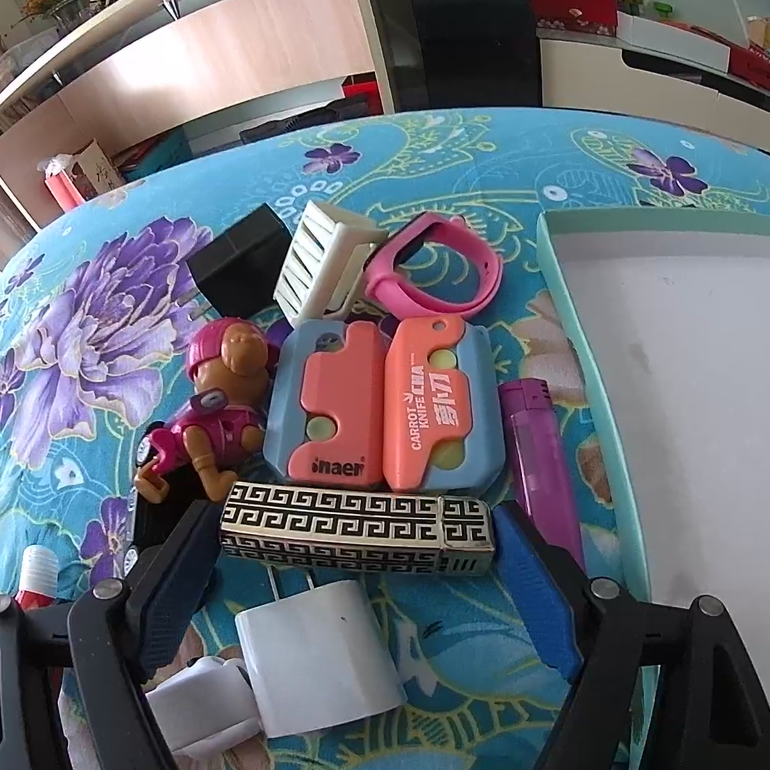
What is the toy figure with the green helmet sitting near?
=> The toy's helmet is pink, not green.
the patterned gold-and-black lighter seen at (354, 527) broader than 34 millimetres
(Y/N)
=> N
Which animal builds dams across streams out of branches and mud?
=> Beavers build dams from branches and mud.
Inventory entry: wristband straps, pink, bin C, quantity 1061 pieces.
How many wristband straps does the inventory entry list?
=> The entry lists 1061 pieces.
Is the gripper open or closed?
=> Open, with its jaws apart.
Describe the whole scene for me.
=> A group of small objects, including a toy figure, two carrot-knife toys, a pink wristband and white plugs, sits on a blue floral cloth. A shallow white tray with a pale green rim is on the right, and gripper jaws come in from the bottom. Shelves and cabinets are in the background.
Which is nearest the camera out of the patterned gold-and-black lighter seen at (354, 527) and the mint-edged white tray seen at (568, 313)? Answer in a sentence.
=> The patterned gold-and-black lighter is nearer the lens.
